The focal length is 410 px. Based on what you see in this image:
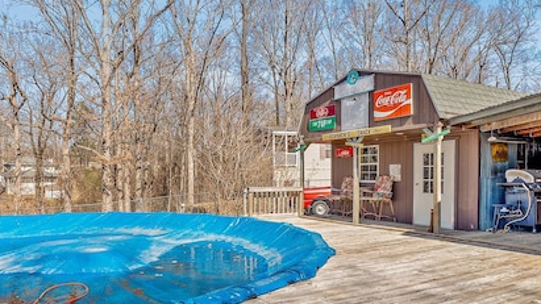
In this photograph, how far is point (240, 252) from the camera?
7.13 m

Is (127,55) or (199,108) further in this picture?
(199,108)

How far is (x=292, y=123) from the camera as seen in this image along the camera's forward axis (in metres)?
21.7

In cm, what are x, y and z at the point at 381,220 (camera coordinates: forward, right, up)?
(951, 243, -156)

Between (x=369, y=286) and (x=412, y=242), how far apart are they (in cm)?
283

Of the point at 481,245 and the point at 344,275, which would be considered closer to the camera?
the point at 344,275

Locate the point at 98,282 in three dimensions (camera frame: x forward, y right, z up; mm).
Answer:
(5057, -2287, -1727)

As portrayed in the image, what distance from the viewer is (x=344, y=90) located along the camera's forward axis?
9.26 meters

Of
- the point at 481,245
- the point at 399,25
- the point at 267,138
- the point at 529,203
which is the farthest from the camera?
the point at 399,25

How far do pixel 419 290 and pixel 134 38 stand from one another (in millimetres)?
13491

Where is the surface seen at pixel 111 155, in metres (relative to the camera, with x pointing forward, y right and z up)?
(12.34, -5.04, -0.12)

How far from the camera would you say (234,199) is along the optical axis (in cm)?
1359

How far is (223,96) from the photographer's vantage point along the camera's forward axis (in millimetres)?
17344

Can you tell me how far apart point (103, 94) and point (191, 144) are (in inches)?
166

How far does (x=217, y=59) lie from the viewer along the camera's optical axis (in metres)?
17.4

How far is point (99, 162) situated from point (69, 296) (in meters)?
8.53

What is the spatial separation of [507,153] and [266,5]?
15.4 metres

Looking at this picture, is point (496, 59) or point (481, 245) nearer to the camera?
point (481, 245)

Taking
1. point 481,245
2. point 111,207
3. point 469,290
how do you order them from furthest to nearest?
1. point 111,207
2. point 481,245
3. point 469,290

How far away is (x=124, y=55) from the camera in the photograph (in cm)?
1355

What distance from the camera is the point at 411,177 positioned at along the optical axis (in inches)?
356

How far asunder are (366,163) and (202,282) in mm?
6119

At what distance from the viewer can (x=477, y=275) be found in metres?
4.37
